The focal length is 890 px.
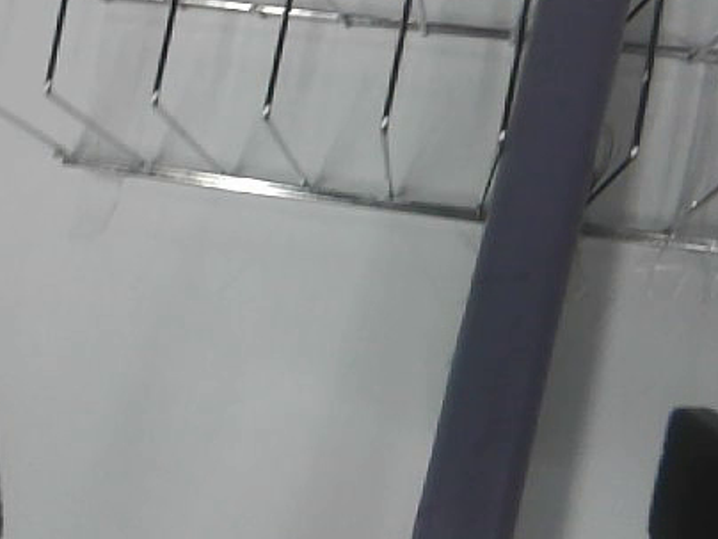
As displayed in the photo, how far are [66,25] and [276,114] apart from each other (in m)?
0.107

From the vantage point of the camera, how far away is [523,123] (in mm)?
311

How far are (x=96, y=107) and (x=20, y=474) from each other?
0.546 feet

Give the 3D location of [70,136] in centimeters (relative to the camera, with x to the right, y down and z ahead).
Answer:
(-13.1, -6.0, 39.8)

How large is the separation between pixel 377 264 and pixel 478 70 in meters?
0.095

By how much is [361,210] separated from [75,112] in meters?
0.127

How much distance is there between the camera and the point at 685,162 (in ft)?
1.222

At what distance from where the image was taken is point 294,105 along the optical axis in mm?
390

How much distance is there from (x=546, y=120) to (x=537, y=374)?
87mm

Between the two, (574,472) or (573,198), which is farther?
(574,472)

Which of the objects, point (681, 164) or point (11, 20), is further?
point (11, 20)

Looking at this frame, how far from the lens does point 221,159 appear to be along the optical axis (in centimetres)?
39.2

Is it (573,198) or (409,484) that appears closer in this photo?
(573,198)

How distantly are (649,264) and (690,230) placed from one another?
0.84 inches

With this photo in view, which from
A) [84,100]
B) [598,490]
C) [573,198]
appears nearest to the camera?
[573,198]

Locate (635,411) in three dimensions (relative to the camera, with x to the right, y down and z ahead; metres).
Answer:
(0.112, 0.057, 0.369)

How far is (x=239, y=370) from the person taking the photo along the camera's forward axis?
386 mm

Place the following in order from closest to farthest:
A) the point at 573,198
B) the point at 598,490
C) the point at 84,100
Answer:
the point at 573,198, the point at 598,490, the point at 84,100

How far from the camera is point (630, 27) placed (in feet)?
1.241

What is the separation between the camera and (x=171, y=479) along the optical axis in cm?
38.6

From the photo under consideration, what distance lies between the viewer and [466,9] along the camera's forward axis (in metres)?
0.386

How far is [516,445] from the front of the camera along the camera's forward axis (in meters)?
0.283

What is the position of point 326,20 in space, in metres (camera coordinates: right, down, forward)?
(-0.015, -0.111, 0.392)
